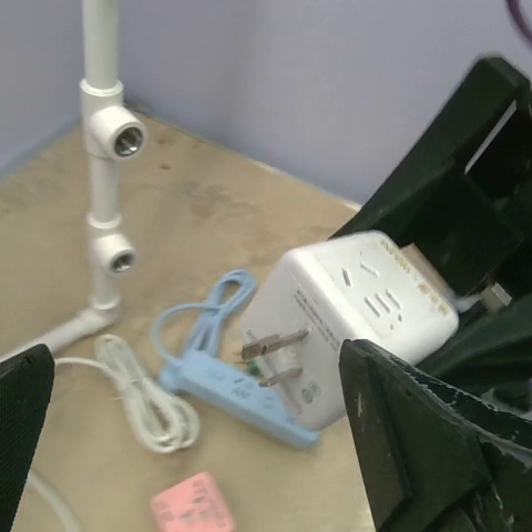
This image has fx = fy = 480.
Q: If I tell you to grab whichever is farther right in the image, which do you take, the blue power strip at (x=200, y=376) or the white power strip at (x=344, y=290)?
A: The white power strip.
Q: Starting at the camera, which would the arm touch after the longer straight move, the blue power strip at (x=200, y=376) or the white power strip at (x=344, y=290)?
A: The blue power strip.
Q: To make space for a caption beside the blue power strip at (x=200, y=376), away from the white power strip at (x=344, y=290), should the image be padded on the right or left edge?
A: Left.
